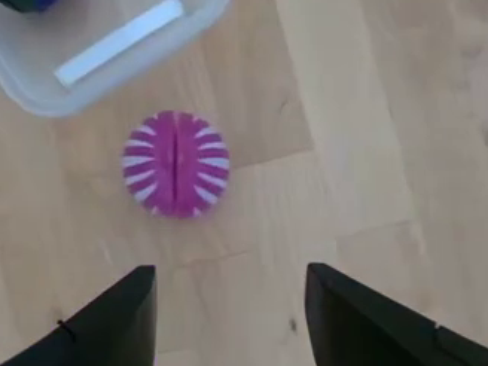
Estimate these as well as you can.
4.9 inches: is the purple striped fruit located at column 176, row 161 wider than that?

no

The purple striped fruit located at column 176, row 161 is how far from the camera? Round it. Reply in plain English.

The purple striped fruit located at column 176, row 161 lies at roughly 9 inches from the camera.

